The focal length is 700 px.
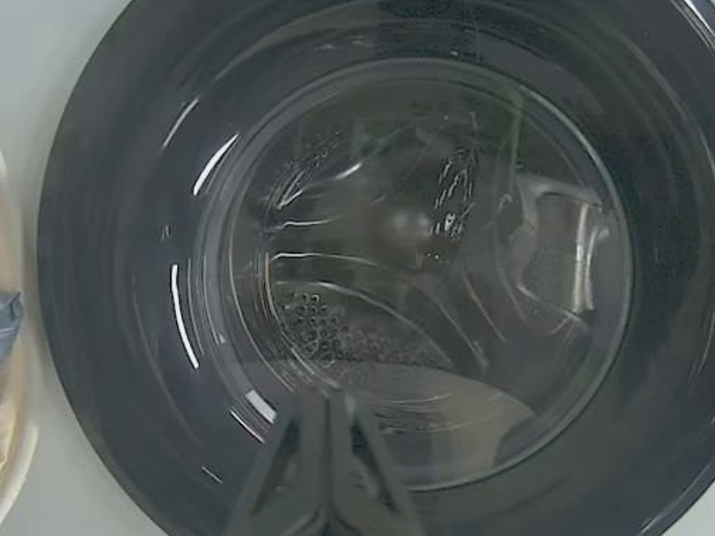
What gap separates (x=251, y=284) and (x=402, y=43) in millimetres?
199

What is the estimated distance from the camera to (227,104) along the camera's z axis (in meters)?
0.47

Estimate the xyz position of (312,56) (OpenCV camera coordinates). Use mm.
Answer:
(-29, -136, 467)

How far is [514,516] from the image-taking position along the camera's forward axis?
0.48 metres

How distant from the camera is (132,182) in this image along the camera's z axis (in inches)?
18.27

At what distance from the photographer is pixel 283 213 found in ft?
1.69

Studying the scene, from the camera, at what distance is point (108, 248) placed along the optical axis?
1.542 ft

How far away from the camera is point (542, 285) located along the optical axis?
0.49 meters

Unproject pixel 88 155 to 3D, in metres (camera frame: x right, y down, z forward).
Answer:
(-0.174, -0.072, 0.456)

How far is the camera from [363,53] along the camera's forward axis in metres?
0.47

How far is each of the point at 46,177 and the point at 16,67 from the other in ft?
0.29

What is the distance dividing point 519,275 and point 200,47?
10.25 inches

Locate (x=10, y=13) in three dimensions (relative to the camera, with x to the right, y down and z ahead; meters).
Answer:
(-0.234, -0.171, 0.479)

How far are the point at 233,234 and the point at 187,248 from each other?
0.03m

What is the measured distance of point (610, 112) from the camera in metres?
0.44

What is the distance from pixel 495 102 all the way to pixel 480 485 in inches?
10.44

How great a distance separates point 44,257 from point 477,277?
29.9 cm

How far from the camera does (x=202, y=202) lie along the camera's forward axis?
19.32 inches
